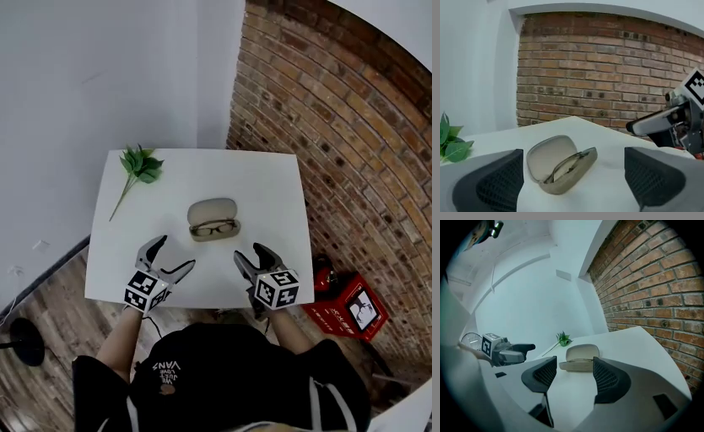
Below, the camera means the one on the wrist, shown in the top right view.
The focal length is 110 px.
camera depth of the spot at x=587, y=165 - 0.239 meters
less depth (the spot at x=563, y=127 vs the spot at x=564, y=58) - the spot at x=563, y=127
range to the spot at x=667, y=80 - 0.628 meters
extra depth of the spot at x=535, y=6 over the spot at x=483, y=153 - 0.228 meters
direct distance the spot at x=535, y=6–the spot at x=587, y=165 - 0.799 meters
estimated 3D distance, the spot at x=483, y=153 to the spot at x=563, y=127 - 0.342 meters
